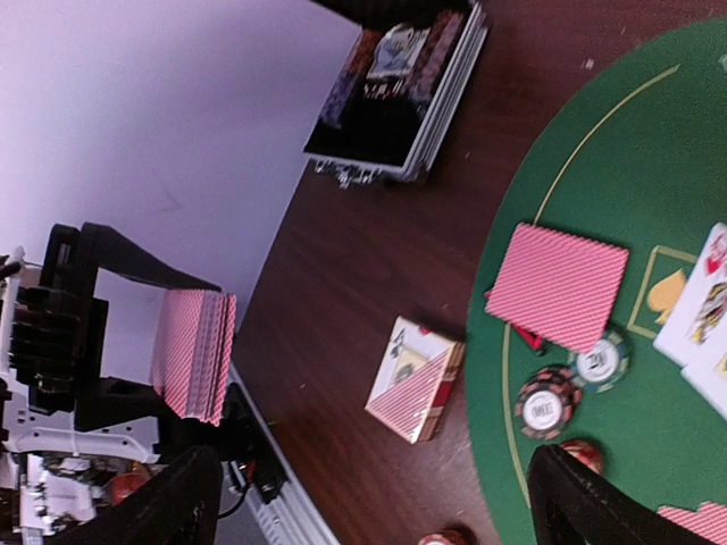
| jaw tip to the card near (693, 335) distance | 21.3 centimeters. |
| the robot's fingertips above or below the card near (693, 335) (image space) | Below. |
